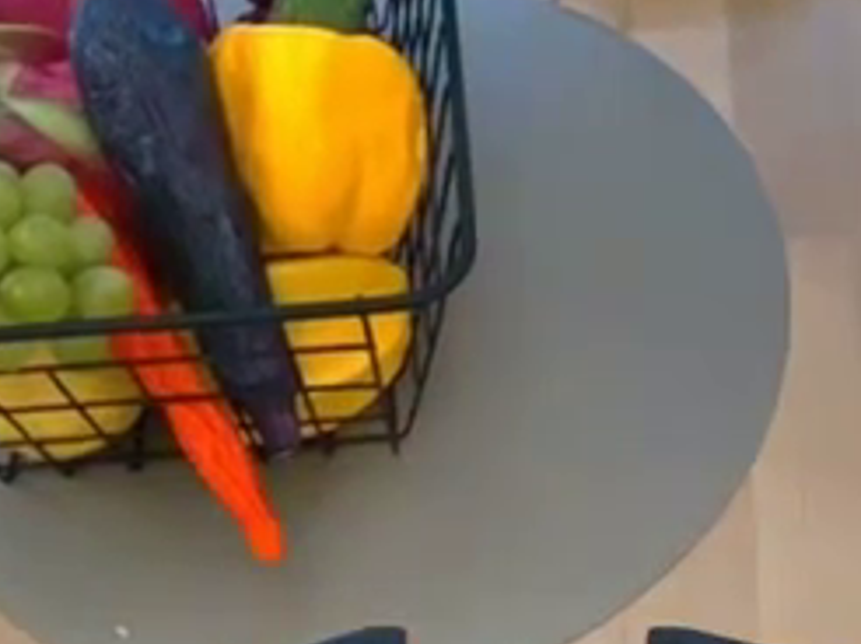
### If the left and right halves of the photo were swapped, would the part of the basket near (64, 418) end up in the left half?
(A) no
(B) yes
A

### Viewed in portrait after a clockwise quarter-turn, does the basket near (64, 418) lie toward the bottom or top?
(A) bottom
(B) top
B

